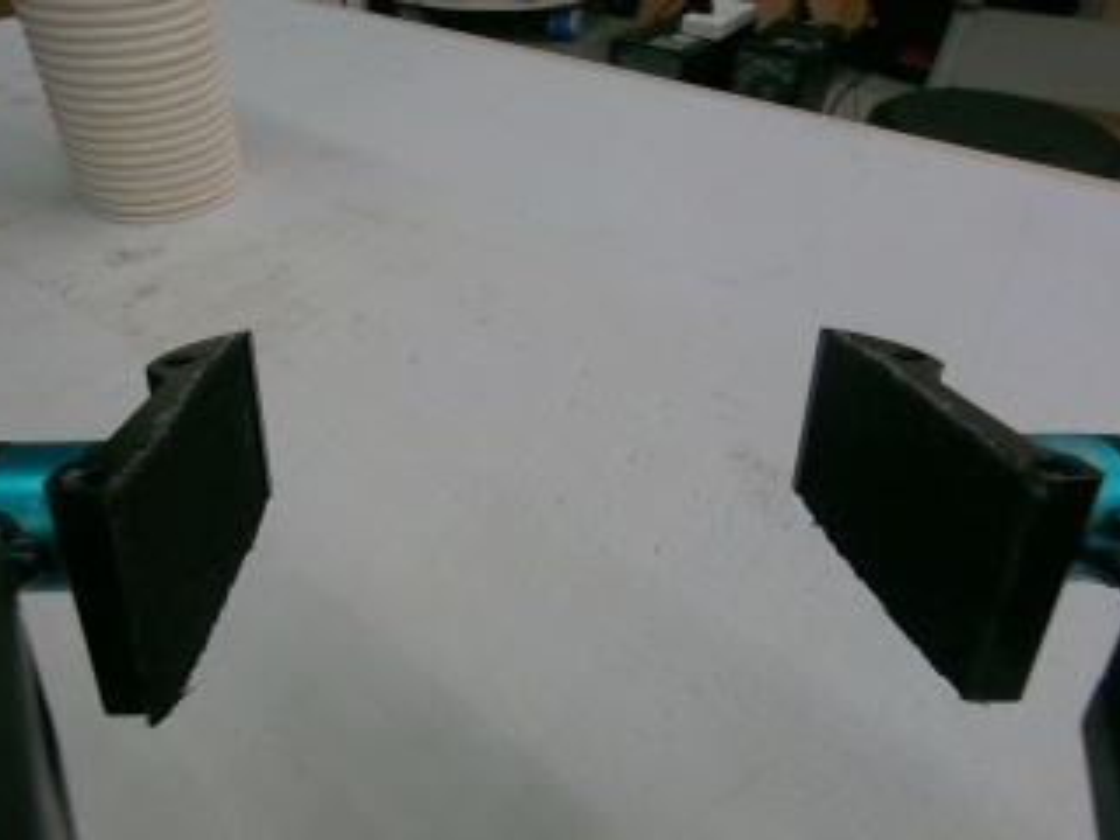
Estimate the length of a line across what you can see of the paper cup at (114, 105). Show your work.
True span ≈ 6.8 cm
Endpoints: (53, 117), (222, 86)
Apparent span = √((222 − 53)² + (117 − 86)²) = 172 px
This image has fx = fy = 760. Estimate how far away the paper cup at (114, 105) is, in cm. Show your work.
Depth = focal length × true span ÷ apparent span = 760 × 6.8 ÷ 172 = 30.0 cm
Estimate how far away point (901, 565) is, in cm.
8.9
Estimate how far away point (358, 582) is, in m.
0.19
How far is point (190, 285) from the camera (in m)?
0.29
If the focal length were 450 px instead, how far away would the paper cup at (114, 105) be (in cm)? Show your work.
Depth = focal length × true span ÷ apparent span = 450 × 6.8 ÷ 172 = 17.8 cm
